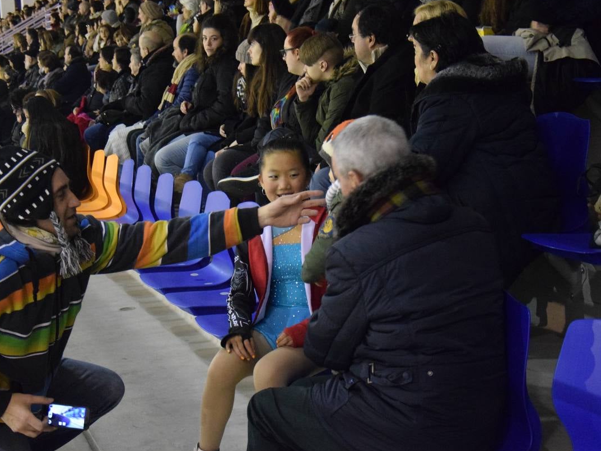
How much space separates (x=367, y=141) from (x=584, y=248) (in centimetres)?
100

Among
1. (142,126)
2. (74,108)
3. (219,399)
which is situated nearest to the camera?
(219,399)

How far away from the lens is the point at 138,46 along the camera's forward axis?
7.49 m

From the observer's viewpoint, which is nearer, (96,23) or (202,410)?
(202,410)

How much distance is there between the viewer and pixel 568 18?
10.1 feet

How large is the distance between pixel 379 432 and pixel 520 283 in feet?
6.00

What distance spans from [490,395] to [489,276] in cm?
26

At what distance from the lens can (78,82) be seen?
9.67 m

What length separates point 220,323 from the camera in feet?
9.51

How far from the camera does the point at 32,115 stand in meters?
5.67

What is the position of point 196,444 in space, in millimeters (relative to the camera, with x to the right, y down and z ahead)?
(-320, 676, 2391)

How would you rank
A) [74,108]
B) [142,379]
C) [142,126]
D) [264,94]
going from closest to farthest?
[142,379], [264,94], [142,126], [74,108]

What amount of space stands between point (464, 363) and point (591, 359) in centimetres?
27

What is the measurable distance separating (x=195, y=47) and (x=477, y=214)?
4.83 metres

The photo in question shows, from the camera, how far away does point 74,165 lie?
16.6 ft

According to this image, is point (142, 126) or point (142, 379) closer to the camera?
point (142, 379)

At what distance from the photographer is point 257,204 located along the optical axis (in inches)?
125

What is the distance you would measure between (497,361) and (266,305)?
0.96m

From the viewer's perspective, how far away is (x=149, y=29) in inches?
285

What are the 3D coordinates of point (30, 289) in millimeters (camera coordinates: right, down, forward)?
(-664, 158, 1903)

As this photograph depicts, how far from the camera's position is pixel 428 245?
65.2 inches

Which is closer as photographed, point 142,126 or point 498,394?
point 498,394

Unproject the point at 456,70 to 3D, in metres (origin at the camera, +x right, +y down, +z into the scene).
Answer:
(0.53, -0.53, 2.66)
